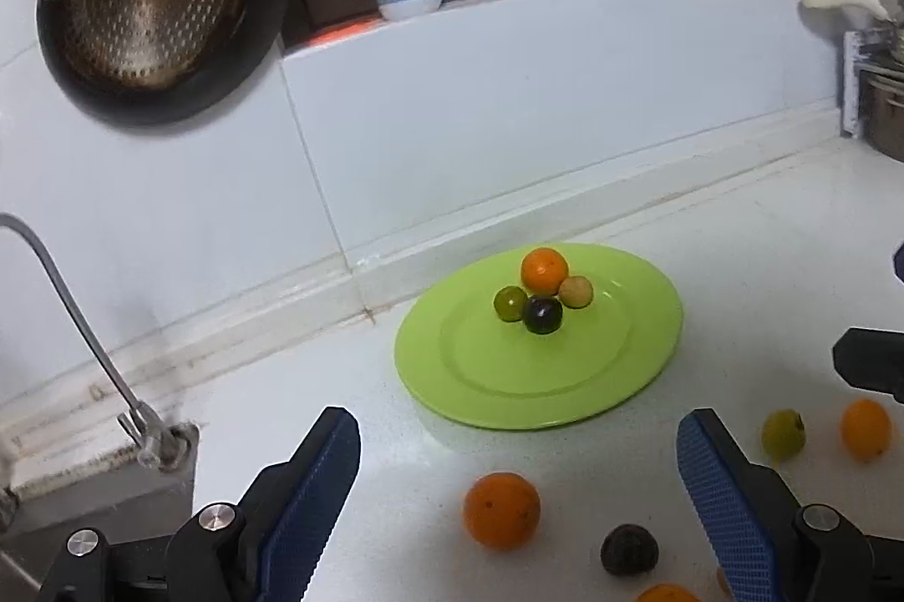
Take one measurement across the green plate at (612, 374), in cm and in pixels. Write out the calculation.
Actual size ~ 21.1 cm
Edges: (395, 350), (680, 325)
Size in the image = sqrt((680 - 395)**2 + (350 - 325)**2) = 286 px
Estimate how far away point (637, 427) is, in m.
0.302
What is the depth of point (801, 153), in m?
0.614
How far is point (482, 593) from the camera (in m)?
0.225
